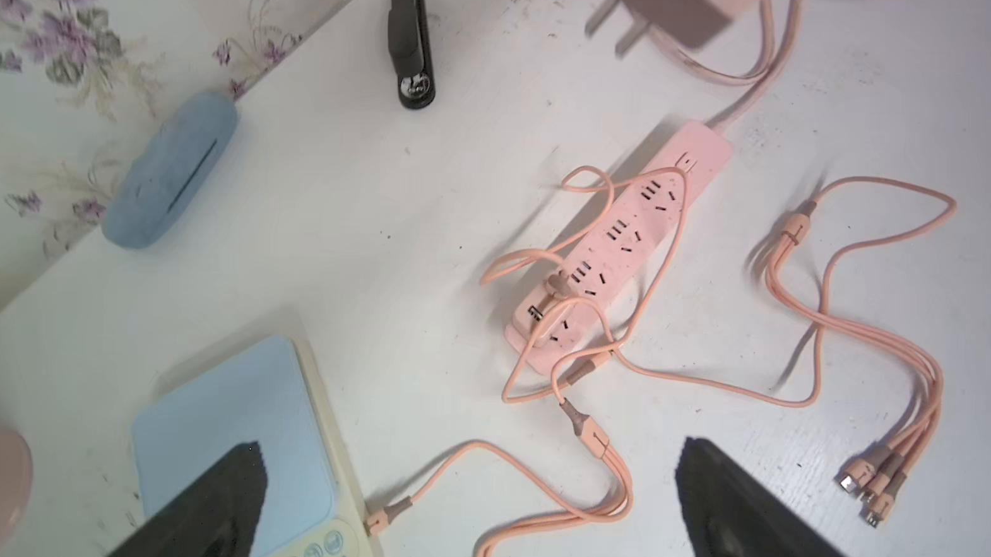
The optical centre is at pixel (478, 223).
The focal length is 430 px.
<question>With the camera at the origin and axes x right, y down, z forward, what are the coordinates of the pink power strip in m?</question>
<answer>(0.117, 0.015, 0.320)</answer>
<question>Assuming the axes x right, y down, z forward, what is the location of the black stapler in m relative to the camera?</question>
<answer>(-0.054, -0.144, 0.372)</answer>
